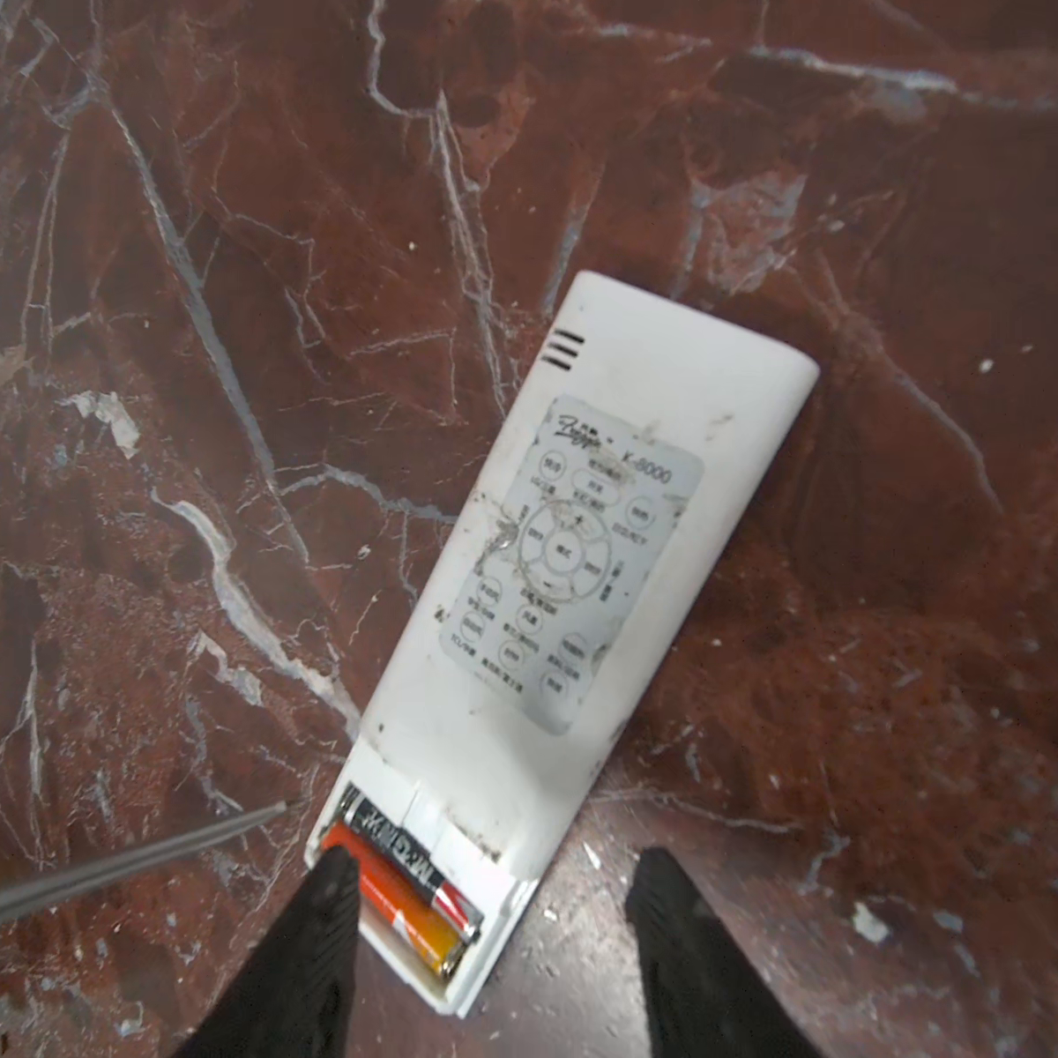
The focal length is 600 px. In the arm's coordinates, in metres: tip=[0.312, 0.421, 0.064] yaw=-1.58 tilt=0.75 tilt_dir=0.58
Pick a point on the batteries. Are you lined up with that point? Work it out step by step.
Batteries: at (409, 880)
Going straight down, the gripper lands at: (555, 812)
Gap right in the picture ≈ -0.038 m
Gap up in the picture ≈ -0.019 m
Picture right, in the arm's axes = (cos(yaw), sin(yaw)) = (cos(-1.58), sin(-1.58)) = (-0.009, -1.000)
Picture up, in the arm's axes = (-sin(yaw), cos(yaw)) = (1.000, -0.009)
Move = gap right × picture right + gap up × picture up = -0.038 × (-0.009, -1.000) + (-0.019) × (1.000, -0.009) = (-0.019, 0.038) m
Goal = tip + move = (0.312, 0.421) + (-0.019, 0.038) = (0.293, 0.459) m
Distance to move = √((-0.019)² + 0.038²) = 0.042 m
Lined up (within 0.02 m)? 0.042 ≥ 0.02, so no
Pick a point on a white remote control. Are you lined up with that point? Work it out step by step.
White remote control: at (578, 549)
Going straight down, the gripper lands at: (555, 812)
Gap right in the picture ≈ 0.008 m
Gap up in the picture ≈ 0.051 m
Picture right, in the arm's axes = (cos(yaw), sin(yaw)) = (cos(-1.58), sin(-1.58)) = (-0.009, -1.000)
Picture up, in the arm's axes = (-sin(yaw), cos(yaw)) = (1.000, -0.009)
Move = gap right × picture right + gap up × picture up = 0.008 × (-0.009, -1.000) + 0.051 × (1.000, -0.009) = (0.051, -0.008) m
Goal = tip + move = (0.312, 0.421) + (0.051, -0.008) = (0.363, 0.413) m
Distance to move = √(0.051² + (-0.008)²) = 0.052 m
Lined up (within 0.02 m)? 0.052 ≥ 0.02, so no
